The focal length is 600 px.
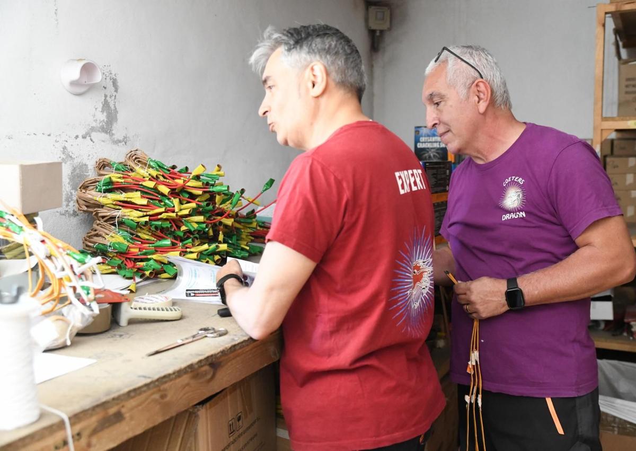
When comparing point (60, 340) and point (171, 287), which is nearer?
point (60, 340)

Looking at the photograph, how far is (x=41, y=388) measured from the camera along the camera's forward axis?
0.99 meters

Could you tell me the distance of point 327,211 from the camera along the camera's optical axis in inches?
43.4

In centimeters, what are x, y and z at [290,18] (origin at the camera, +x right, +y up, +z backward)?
(-15, 113, -326)

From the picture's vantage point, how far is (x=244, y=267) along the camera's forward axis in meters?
1.64

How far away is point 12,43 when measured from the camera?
1.82 m

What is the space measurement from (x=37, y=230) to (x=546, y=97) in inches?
132

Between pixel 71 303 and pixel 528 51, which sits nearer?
pixel 71 303

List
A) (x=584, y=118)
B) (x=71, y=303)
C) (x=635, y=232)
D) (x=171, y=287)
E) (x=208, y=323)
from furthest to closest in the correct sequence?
(x=584, y=118)
(x=635, y=232)
(x=171, y=287)
(x=208, y=323)
(x=71, y=303)

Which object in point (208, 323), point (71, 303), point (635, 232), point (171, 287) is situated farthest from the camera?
point (635, 232)

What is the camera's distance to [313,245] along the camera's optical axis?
3.58ft

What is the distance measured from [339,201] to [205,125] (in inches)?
66.6

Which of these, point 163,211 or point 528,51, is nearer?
point 163,211

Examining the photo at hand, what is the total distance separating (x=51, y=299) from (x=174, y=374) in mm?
253

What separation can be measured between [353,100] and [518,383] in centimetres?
93

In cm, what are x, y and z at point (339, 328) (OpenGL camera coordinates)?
(4, -20, -118)

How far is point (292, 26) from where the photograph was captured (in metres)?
3.31

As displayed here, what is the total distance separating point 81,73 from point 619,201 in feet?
7.84

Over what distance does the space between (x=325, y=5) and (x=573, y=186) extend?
2480 millimetres

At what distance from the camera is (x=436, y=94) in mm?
1769

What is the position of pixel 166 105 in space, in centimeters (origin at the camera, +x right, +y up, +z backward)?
(-62, 49, -244)

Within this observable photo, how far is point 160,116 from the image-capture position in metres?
2.41

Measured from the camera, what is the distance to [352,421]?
3.94ft
